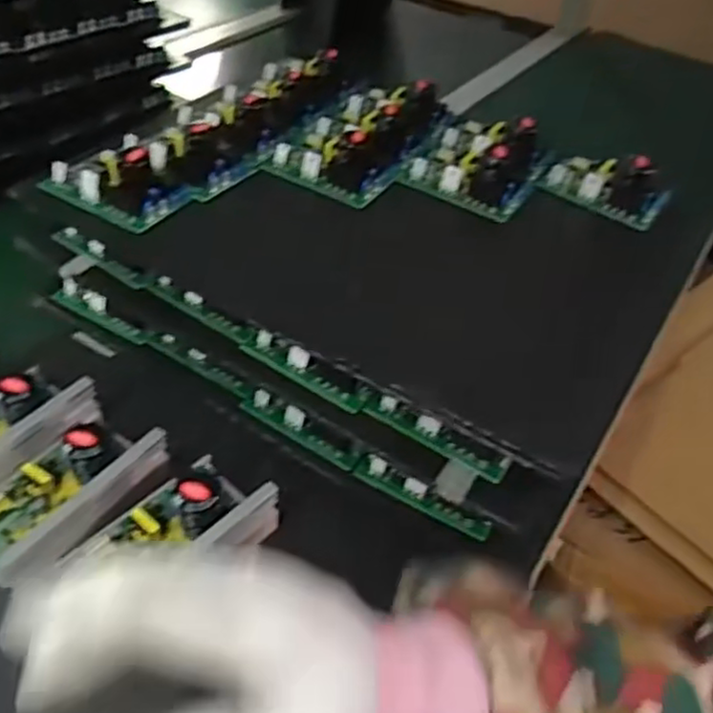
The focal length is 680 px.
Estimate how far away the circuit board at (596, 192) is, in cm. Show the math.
Edges: (556, 161), (665, 207)
Real span ~ 11.0 cm
Span in the image = sqrt((665 - 556)**2 + (207 - 161)**2) = 118 px
Depth = focal length * real span / span in the image = 680 * 11.0 / 118 = 63.4 cm
